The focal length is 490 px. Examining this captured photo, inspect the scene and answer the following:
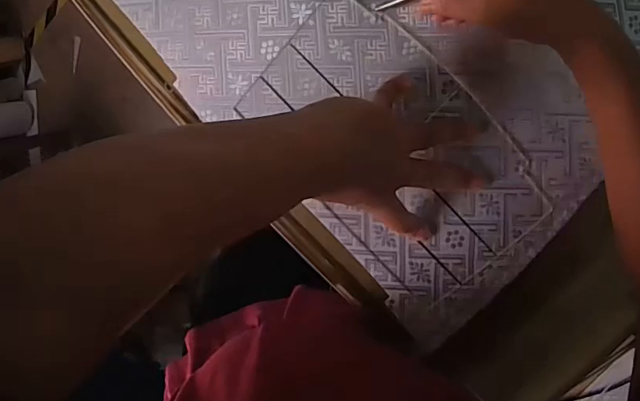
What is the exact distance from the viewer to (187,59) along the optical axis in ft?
1.378

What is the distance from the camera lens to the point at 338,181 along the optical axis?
310 mm

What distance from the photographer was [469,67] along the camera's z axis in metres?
0.380

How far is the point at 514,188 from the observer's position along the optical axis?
0.393 metres

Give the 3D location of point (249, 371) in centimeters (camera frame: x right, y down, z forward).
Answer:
(-5.3, 13.7, 36.4)

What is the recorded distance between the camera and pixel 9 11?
1453mm

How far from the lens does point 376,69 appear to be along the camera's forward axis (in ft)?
1.290

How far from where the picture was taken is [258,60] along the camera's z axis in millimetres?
410

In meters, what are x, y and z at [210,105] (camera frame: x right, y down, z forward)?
(-0.099, -0.084, 0.424)

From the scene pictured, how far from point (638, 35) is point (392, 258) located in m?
0.298

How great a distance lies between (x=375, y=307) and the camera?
1.444 ft

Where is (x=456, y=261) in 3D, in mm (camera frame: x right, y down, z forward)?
(119, 56, 414)

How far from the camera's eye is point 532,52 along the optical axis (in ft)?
1.202
